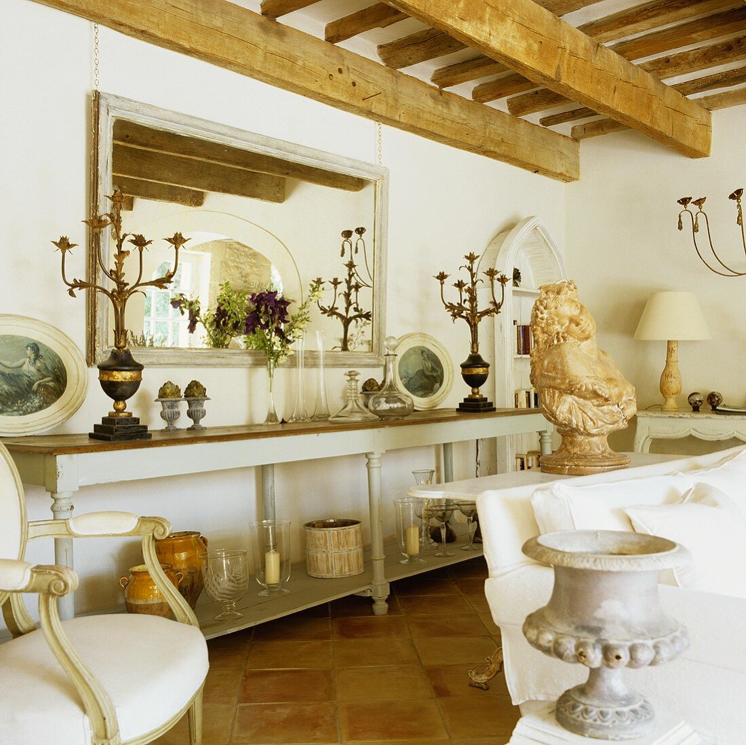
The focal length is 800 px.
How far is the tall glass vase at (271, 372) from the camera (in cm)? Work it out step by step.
Edges: (273, 359), (271, 424)
Actual size ≈ 30.4 cm
Size in pixels = √((273 - 271)² + (424 - 359)²) = 65 px
Depth = focal length × actual size / size in pixels = 800 × 30.4 / 65 = 374.2 cm
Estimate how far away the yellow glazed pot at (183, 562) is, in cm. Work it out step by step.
Edges: (193, 530), (193, 608)
Actual size ≈ 30.6 cm
Size in pixels = 608 - 530 = 78 px
Depth = focal length × actual size / size in pixels = 800 × 30.6 / 78 = 313.8 cm
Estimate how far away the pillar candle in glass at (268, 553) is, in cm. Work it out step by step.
Edges: (270, 519), (272, 596)
Actual size ≈ 32.8 cm
Size in pixels = √((272 - 270)² + (596 - 519)²) = 77 px
Depth = focal length × actual size / size in pixels = 800 × 32.8 / 77 = 340.8 cm
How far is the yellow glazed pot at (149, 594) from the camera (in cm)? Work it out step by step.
Edges: (119, 580), (180, 580)
Actual size ≈ 22.5 cm
Size in pixels = 180 - 119 = 61 px
Depth = focal length × actual size / size in pixels = 800 × 22.5 / 61 = 295.1 cm
